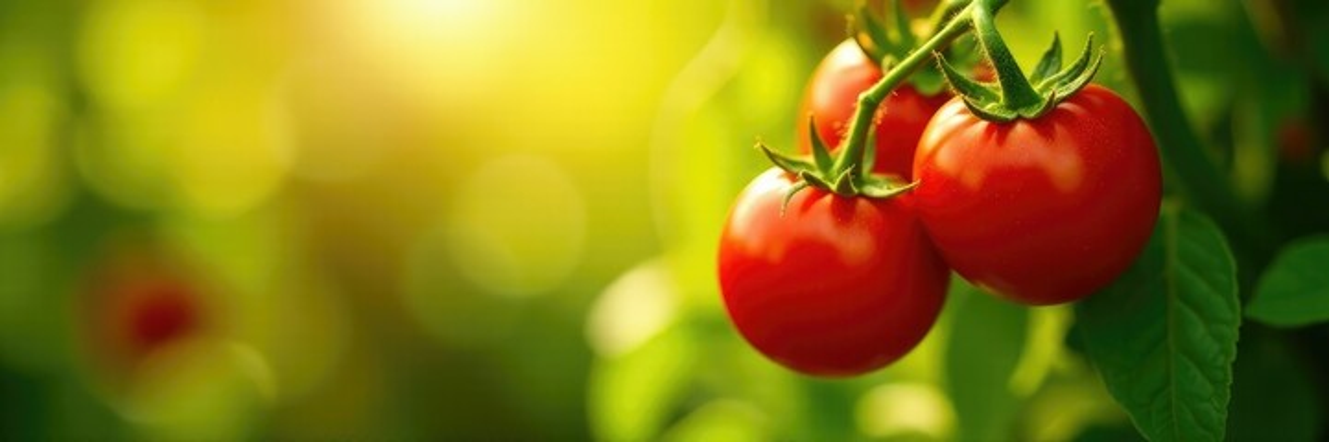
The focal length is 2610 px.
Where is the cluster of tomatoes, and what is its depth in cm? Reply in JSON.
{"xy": [940, 225], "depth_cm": 68.5}
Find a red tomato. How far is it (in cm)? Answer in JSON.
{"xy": [1040, 196], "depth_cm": 67.0}
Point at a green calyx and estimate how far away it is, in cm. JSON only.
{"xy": [835, 172], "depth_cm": 71.1}
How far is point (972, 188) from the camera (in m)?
0.67
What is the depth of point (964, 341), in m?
0.84
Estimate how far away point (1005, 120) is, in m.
0.67
